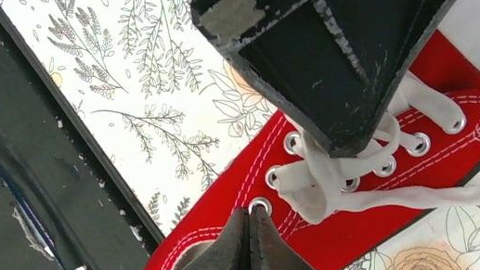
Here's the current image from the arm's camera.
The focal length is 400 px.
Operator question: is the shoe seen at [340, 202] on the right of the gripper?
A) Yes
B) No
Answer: A)
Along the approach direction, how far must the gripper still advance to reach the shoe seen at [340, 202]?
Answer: 9 millimetres.
